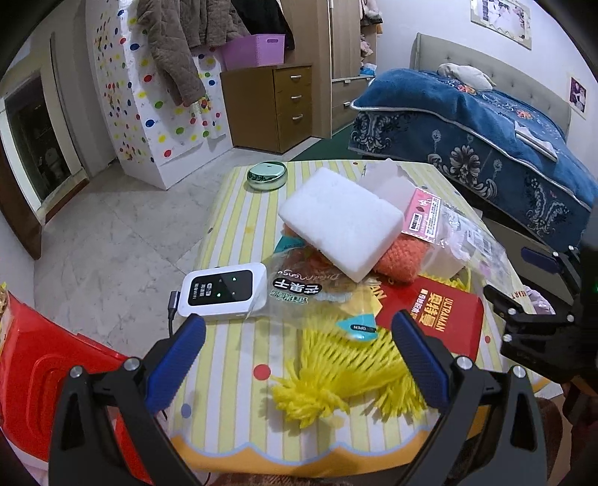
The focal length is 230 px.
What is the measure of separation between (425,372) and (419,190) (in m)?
0.234

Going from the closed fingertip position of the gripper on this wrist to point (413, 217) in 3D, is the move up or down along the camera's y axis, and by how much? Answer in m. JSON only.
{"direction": "up", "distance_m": 0.070}

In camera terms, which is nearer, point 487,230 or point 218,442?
point 218,442

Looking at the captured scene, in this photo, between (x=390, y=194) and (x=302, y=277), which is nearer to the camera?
(x=302, y=277)

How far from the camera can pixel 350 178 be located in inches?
15.07

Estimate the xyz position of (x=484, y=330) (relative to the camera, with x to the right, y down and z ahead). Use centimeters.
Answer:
(20.7, 8.7, 18.2)

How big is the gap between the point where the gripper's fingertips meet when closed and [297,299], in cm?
5.2

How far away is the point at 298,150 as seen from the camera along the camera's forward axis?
1.429m

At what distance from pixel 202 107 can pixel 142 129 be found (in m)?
0.415

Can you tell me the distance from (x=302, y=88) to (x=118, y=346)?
1.680 m

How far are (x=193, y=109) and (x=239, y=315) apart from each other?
141.7 cm

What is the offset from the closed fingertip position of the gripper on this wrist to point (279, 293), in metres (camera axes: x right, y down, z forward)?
(-0.016, -0.001, 0.058)

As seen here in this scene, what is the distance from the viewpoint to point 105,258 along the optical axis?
887 millimetres

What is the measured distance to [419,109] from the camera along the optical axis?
1.383 feet

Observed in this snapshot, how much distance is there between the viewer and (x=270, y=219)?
1.034ft

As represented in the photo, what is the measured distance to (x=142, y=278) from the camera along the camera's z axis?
0.800 meters

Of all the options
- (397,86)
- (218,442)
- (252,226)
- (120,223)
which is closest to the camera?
(218,442)

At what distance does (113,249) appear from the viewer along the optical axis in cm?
92.9

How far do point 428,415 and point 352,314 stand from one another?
12.2cm

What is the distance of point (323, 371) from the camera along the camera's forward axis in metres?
0.143

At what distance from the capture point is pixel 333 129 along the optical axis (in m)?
1.539

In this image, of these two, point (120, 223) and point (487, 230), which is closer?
point (487, 230)

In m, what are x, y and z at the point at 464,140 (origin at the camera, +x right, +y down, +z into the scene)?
(0.415, -0.281, 0.414)

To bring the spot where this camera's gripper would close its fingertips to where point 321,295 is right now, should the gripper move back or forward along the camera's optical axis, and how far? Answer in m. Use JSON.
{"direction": "forward", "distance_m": 0.057}

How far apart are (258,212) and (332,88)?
4.834 feet

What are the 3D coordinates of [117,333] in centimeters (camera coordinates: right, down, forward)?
(-67.9, 30.5, 62.9)

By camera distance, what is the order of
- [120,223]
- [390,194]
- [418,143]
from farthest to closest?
[120,223], [418,143], [390,194]
